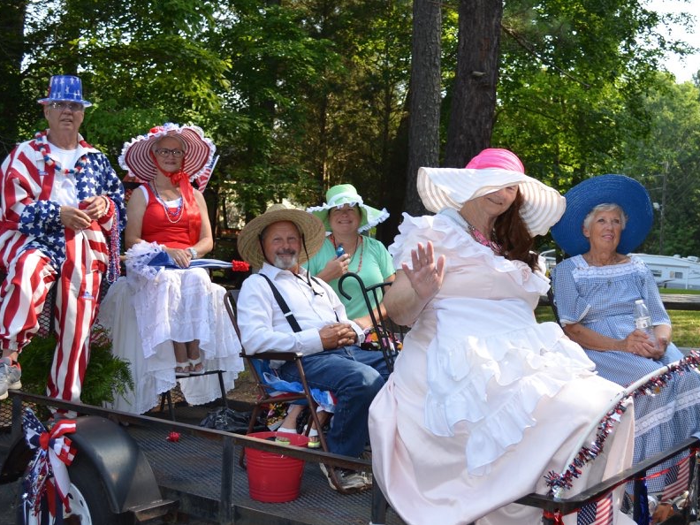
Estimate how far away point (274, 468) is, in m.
3.77
